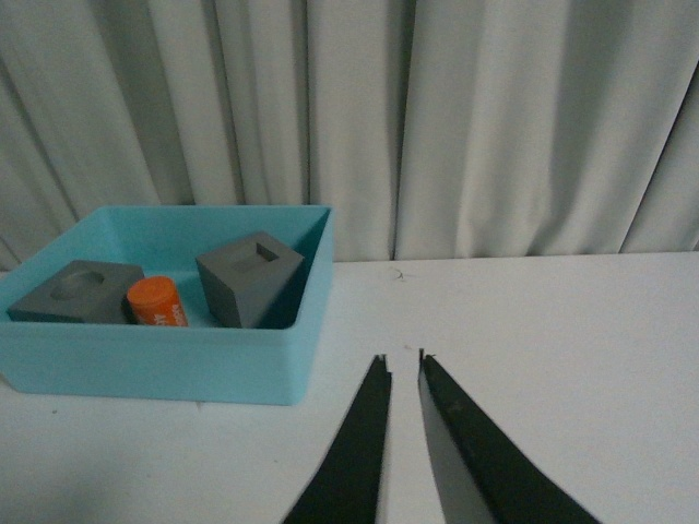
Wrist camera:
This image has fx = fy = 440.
Prompt: depth of the surface at <501, 392>
Response: Somewhere near 42.7 centimeters.

Prompt: Quick check: how far is the surface at <501, 365> from the surface at <595, 413>?
Response: About 9.5 centimeters, straight-line.

Prompt: camera to the surface at <297, 59> distance pls
Response: Approximately 47.2 centimeters.

Prompt: Which is closest to the camera between the surface at <494, 249> and the surface at <466, 58>?
Response: Looks like the surface at <466, 58>.

Prompt: Relative to the camera, is the surface at <501, 365> nearer than the surface at <297, 430>? (yes/no)
Response: No

Prompt: Along the viewing direction, how far away is the surface at <595, 413>?
Response: About 40.4 centimeters from the camera.

Prompt: dist the surface at <297, 430> to the surface at <494, 249>?
Response: It comes to 39.0 centimeters.

